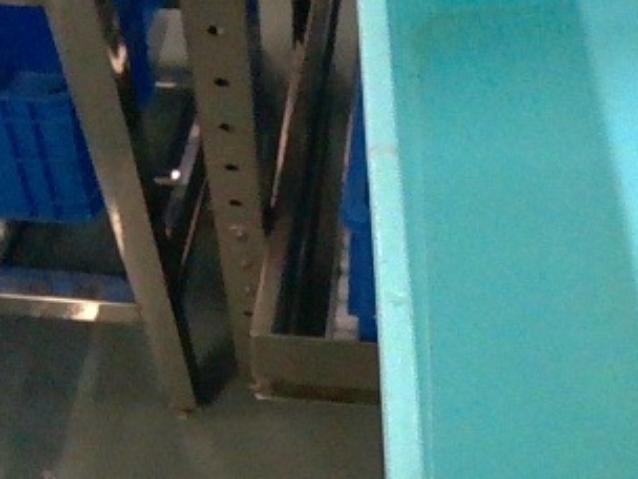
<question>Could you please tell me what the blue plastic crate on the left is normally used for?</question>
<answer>Storing and carrying items</answer>
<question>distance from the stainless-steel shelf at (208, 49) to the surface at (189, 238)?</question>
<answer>12.0 inches</answer>
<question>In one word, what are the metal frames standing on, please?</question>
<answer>Floor</answer>
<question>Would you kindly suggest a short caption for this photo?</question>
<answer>Turquoise tray beside metal racks</answer>
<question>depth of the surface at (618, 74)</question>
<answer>8.9 inches</answer>
